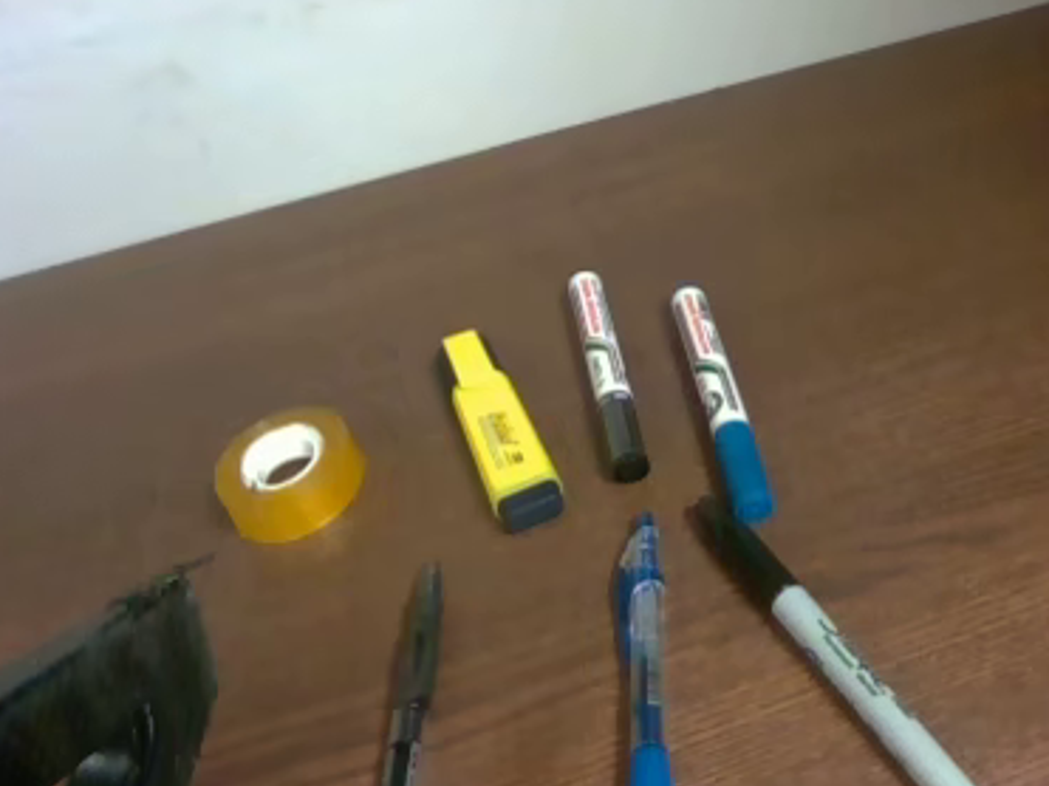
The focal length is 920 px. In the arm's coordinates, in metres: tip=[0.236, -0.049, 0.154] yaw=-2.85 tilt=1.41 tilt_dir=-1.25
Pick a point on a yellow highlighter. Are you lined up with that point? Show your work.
Yellow highlighter: pixel (516, 470)
Going straight down, the gripper lands: below the picture
Gap right in the picture ≈ -0.078 m
Gap up in the picture ≈ 0.183 m
Picture right, in the arm's axes = (cos(yaw), sin(yaw)) = (cos(-2.85), sin(-2.85)) = (-0.958, -0.287)
Picture up, in the arm's axes = (-sin(yaw), cos(yaw)) = (0.287, -0.958)
Move = gap right × picture right + gap up × picture up = -0.078 × (-0.958, -0.287) + 0.183 × (0.287, -0.958) = (0.127, -0.153) m
Target = tip + move = (0.236, -0.049) + (0.127, -0.153) = (0.363, -0.202) m
Distance to move = √(0.127² + (-0.153)²) = 0.199 m
Lined up (within 0.02 m)? 0.199 ≥ 0.02, so no
